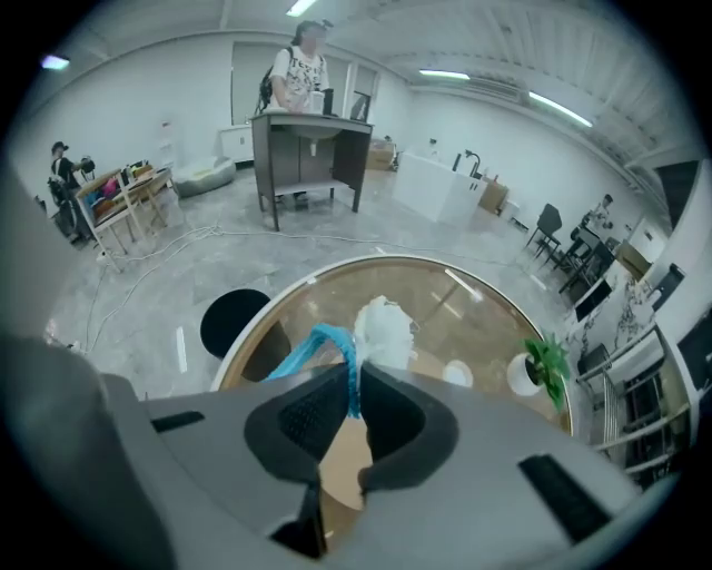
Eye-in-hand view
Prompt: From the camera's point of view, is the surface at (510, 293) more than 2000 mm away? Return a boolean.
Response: false

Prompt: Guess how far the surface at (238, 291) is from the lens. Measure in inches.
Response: 17.2 in

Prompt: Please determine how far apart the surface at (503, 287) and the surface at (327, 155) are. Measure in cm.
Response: 188.7 cm

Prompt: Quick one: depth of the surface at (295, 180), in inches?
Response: 51.7 in

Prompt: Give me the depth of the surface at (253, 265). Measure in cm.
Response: 84.1 cm

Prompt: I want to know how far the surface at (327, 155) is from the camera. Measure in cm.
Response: 132.2 cm

